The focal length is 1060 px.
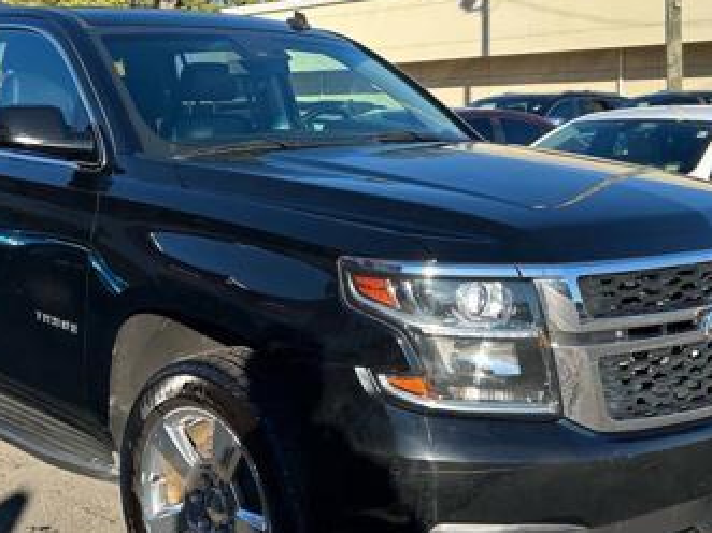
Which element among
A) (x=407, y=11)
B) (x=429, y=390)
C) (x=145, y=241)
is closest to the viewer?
(x=429, y=390)

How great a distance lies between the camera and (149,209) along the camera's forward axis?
3.35m

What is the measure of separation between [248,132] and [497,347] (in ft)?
5.10

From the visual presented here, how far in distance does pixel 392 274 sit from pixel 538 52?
2842 cm

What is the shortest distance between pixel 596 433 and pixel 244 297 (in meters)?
1.02

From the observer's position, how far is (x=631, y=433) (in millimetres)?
2816

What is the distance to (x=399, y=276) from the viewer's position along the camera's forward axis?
272 cm

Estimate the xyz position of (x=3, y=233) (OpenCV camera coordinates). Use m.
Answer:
(-1.32, -0.12, 3.92)

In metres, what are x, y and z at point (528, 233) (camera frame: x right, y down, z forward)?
(0.45, -0.09, 2.77)

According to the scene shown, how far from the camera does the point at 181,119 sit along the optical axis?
12.4 ft

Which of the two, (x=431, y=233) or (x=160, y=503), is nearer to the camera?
(x=431, y=233)

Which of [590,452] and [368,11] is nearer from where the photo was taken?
[590,452]

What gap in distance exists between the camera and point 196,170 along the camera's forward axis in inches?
132

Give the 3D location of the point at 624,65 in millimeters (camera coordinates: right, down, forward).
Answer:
(7348, -5507, 29045)

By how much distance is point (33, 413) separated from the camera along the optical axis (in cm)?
393

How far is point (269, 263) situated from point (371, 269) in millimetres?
357

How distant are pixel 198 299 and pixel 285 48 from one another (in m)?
1.68

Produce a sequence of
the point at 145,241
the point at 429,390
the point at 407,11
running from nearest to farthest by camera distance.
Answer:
1. the point at 429,390
2. the point at 145,241
3. the point at 407,11

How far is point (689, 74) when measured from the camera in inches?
1078

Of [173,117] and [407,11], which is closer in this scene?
[173,117]

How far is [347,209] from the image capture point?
9.62 ft

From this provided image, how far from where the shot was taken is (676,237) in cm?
300

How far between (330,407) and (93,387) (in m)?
1.16
